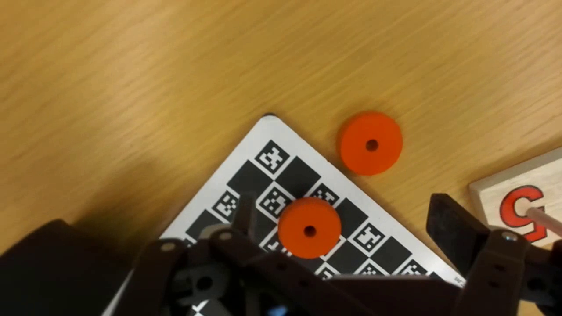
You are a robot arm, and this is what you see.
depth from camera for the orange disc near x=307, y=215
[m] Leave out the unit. 0.186
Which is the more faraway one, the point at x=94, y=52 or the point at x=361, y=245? point at x=361, y=245
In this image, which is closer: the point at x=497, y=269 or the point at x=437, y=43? point at x=497, y=269
